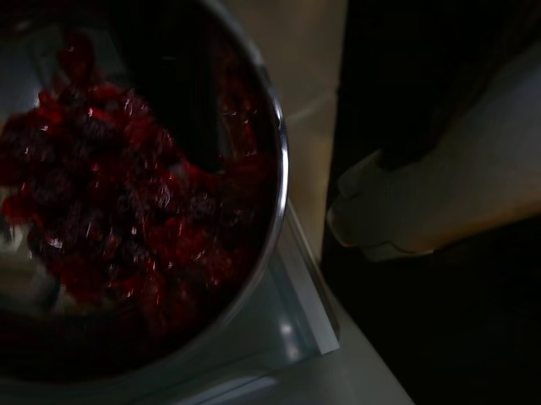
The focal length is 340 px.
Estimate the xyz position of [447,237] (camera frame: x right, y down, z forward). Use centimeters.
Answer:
(10.5, 1.8, 19.7)

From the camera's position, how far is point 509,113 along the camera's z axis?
0.497 feet

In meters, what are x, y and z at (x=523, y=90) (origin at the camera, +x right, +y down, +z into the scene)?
(0.113, -0.053, 0.147)

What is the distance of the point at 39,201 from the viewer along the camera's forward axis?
6.39 inches

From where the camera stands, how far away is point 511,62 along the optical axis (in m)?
0.15

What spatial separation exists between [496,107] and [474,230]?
0.218 feet

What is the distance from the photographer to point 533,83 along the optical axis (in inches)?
5.65

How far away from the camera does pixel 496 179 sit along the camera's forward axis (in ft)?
0.53

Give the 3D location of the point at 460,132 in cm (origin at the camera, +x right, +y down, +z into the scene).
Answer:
(9.5, -3.8, 16.5)

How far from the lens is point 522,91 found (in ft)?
0.48

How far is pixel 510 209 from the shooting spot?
0.536ft

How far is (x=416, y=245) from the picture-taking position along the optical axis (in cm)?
22.1

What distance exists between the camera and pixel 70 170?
0.572 ft

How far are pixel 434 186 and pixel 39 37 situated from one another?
23.8 cm

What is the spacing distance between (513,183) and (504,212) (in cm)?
1.6
